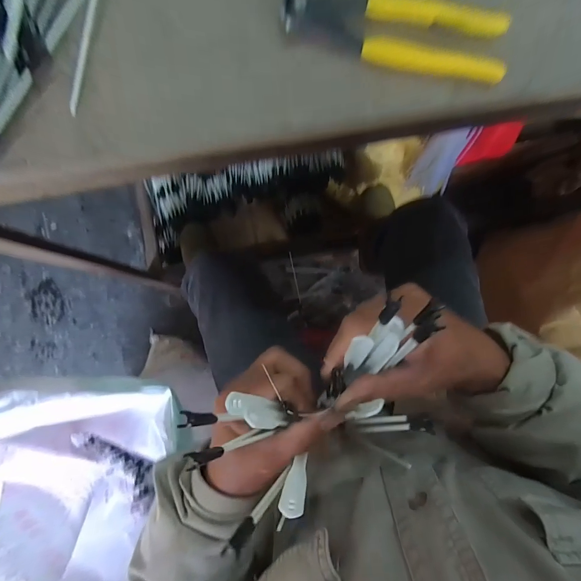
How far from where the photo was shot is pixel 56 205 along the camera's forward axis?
1.087 meters

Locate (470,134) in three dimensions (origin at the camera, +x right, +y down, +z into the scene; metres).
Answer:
(0.344, -0.292, 0.649)

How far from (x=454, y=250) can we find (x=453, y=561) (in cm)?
40.5

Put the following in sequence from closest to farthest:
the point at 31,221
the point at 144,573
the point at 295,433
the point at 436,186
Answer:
the point at 295,433 < the point at 144,573 < the point at 436,186 < the point at 31,221

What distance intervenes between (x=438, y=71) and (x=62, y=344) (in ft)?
3.809

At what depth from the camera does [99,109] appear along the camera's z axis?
0.856 ft

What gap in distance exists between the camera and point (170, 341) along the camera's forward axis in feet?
3.388

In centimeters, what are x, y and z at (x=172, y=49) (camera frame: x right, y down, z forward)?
(-8.0, -16.7, 26.0)

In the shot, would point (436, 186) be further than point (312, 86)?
Yes

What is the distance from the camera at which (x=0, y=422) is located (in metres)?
0.480

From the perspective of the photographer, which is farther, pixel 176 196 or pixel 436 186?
pixel 176 196

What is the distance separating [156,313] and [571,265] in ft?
3.443

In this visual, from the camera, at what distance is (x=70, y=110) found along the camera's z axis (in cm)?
25.9

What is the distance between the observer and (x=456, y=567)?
0.146 m

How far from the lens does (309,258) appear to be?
102.4 centimetres

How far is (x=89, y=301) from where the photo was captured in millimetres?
1072

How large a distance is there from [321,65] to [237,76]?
6.1 cm

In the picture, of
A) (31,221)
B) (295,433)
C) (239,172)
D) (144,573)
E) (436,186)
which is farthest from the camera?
(31,221)

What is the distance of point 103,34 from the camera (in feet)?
0.854

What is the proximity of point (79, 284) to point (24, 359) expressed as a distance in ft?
0.888

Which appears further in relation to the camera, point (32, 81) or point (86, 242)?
point (86, 242)

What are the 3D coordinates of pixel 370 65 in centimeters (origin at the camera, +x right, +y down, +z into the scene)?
(6.0, -16.2, 26.0)

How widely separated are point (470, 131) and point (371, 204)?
0.288 meters
